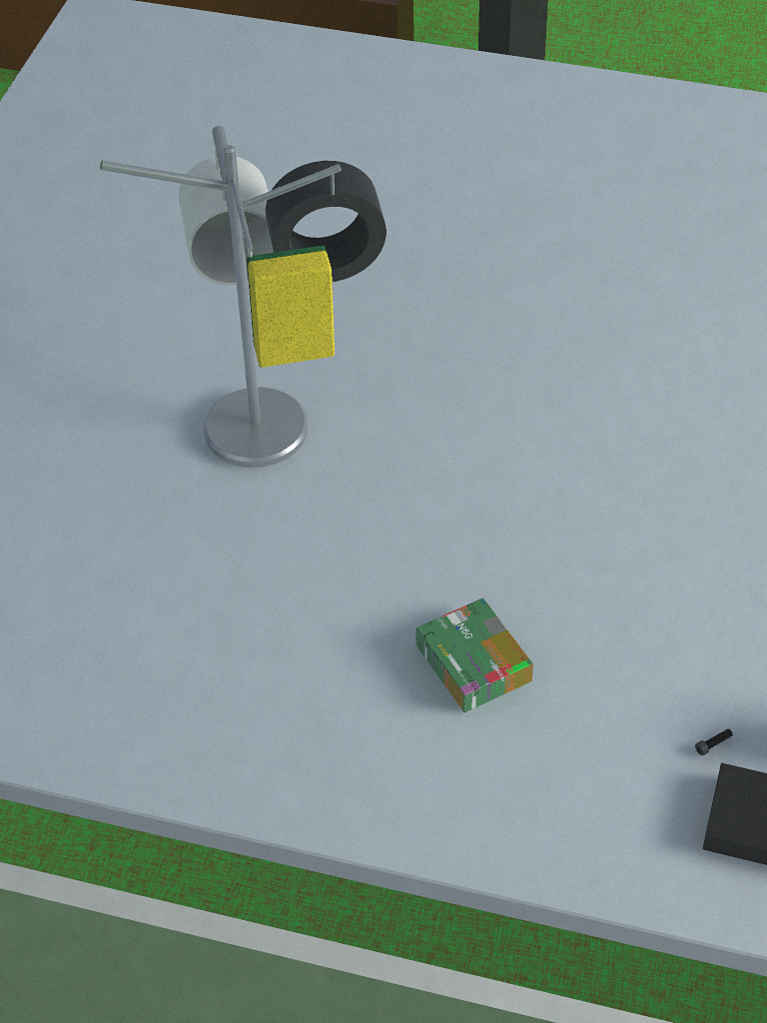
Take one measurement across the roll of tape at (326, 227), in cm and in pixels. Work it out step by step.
Real size: about 11.7 cm
Edge pixels: (310, 162), (340, 280)
Apparent size = sqrt((340 - 310)^2 + (280 - 162)^2) = 122 px
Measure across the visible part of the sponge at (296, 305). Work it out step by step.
Real size: about 7.1 cm
Edge pixels: (250, 309), (332, 303)
Apparent size = sqrt((332 - 250)^2 + (309 - 303)^2) = 82 px
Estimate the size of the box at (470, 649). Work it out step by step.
Real size: about 9.2 cm
Edge pixels: (446, 615), (503, 694)
Apparent size = sqrt((503 - 446)^2 + (694 - 615)^2) = 97 px
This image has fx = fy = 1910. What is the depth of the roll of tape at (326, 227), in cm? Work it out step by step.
Depth = focal length * real size / apparent size = 1910 * 11.7 / 122 = 183.2 cm
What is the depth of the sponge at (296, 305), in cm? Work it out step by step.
Depth = focal length * real size / apparent size = 1910 * 7.1 / 82 = 165.4 cm
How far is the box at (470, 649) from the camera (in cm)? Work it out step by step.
Depth = focal length * real size / apparent size = 1910 * 9.2 / 97 = 181.2 cm
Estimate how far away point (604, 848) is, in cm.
162.0
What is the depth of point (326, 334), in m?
1.67
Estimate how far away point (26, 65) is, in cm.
237.6
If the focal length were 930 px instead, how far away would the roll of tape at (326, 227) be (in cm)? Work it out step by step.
Depth = focal length * real size / apparent size = 930 * 11.7 / 122 = 89.2 cm
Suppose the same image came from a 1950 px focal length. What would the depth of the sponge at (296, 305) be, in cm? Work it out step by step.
Depth = focal length * real size / apparent size = 1950 * 7.1 / 82 = 168.8 cm
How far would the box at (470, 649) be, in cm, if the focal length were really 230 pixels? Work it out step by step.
Depth = focal length * real size / apparent size = 230 * 9.2 / 97 = 21.8 cm
